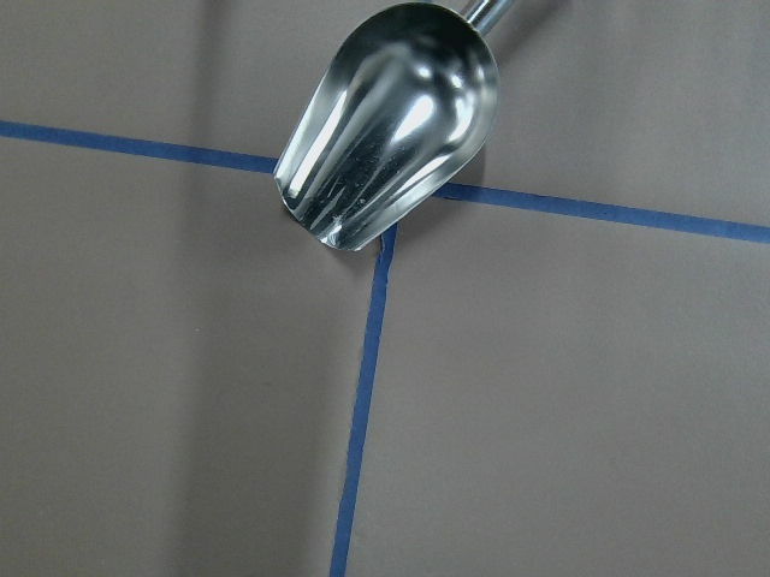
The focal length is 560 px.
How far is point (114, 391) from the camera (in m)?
0.362
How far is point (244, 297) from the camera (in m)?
0.357
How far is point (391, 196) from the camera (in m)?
0.332
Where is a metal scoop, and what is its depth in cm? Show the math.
Pixel: (385, 134)
Edge pixels: (326, 72), (476, 153)
Apparent size = √((476 - 326)² + (153 - 72)²) = 170 px
True size ≈ 9.8 cm
Distance = focal length · true size / apparent size = 560 · 9.8 / 170 = 32.3 cm
